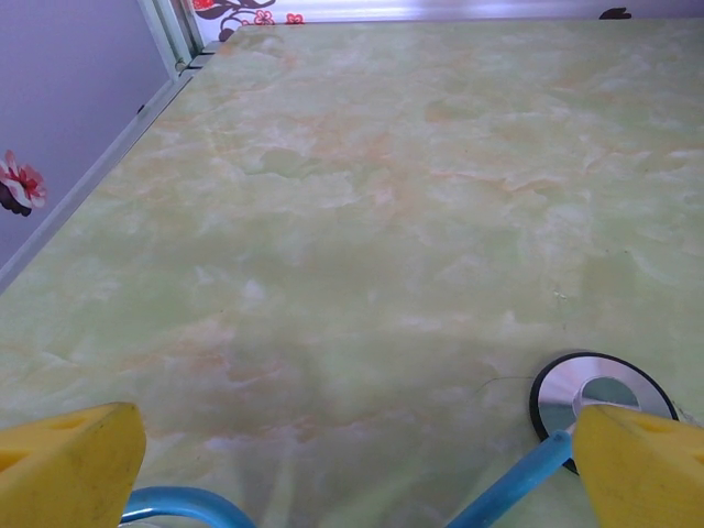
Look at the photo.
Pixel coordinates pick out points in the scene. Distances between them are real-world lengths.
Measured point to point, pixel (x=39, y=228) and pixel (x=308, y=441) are 28 cm apart.
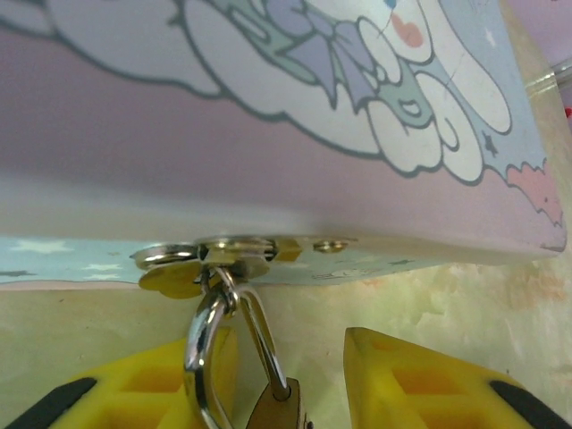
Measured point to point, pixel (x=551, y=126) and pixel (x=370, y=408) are 55 cm apart.
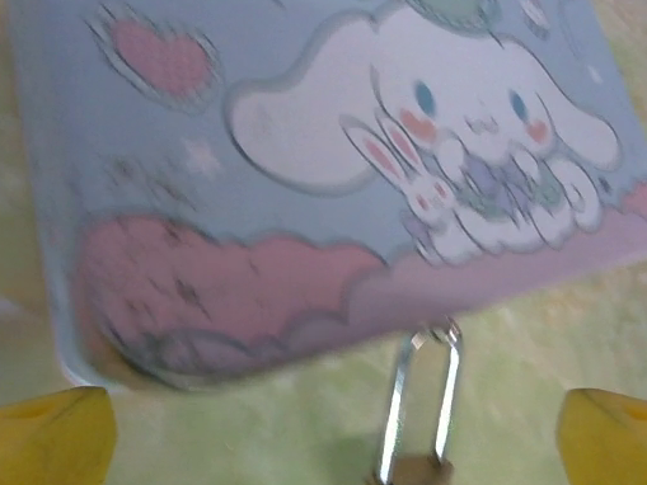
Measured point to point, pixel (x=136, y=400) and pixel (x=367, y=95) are 10 cm apart.
